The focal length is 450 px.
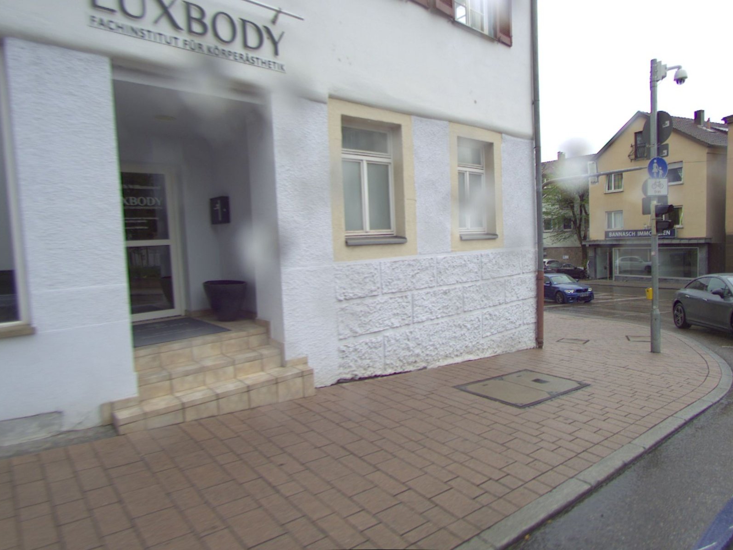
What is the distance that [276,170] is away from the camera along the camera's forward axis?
483 centimetres

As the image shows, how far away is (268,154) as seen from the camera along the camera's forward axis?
4.94m

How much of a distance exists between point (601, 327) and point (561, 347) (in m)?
4.99

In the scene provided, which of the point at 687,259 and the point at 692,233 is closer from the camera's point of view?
the point at 692,233

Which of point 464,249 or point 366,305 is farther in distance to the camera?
point 464,249

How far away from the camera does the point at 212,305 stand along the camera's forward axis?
5903 millimetres

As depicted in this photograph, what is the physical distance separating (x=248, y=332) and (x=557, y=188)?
4666 cm

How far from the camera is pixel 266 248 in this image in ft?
16.8

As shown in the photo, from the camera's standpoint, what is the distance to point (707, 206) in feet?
91.0

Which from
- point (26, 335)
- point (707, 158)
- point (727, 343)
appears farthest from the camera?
point (707, 158)

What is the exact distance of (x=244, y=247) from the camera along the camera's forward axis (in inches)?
234

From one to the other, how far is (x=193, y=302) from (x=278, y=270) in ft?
6.54

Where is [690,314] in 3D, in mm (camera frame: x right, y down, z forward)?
(8974, 1057, 12300)

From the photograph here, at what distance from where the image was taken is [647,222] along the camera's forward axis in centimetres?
3117

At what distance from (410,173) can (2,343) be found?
456cm

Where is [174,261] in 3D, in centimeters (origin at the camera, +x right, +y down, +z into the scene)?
(-263, -17, 636)

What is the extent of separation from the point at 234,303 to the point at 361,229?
1.79 m

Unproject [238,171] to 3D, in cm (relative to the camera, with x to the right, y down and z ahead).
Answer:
(-163, -127, 588)

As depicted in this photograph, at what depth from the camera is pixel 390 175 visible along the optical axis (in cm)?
610

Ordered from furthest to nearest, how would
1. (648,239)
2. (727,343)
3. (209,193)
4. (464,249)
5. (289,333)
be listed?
(648,239), (727,343), (464,249), (209,193), (289,333)

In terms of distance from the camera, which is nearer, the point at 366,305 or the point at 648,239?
the point at 366,305

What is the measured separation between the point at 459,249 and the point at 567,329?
6.58m

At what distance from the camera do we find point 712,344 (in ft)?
29.8
